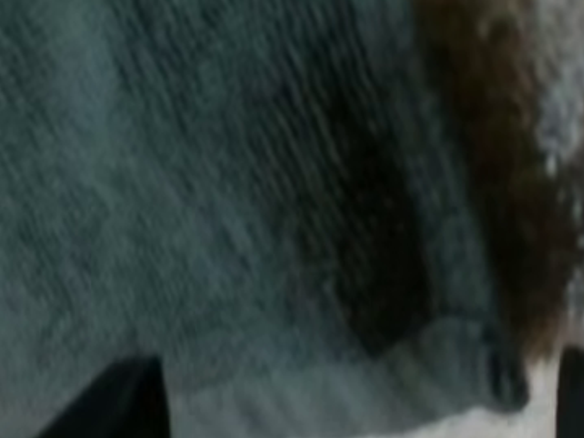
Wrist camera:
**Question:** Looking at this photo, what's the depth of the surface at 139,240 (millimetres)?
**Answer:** 169 millimetres

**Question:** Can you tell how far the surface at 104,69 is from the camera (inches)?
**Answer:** 6.2 inches

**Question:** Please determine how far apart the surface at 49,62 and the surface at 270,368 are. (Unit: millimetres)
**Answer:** 62 millimetres

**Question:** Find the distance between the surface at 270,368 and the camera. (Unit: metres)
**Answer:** 0.150 metres

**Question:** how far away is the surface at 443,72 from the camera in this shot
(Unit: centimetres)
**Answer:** 13.7 centimetres

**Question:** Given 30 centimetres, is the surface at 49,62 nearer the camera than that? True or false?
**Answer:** True

